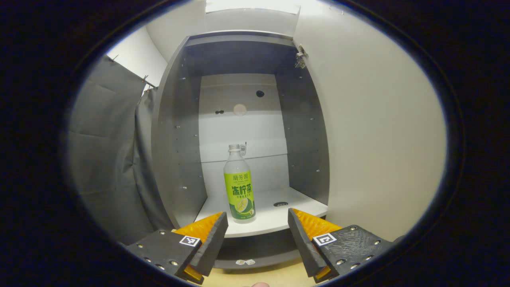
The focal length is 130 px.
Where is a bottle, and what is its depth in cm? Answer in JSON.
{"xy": [236, 172], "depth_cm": 23.3}
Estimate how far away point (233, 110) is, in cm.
44.9
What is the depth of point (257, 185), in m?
0.45
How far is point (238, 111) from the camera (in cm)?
45.2
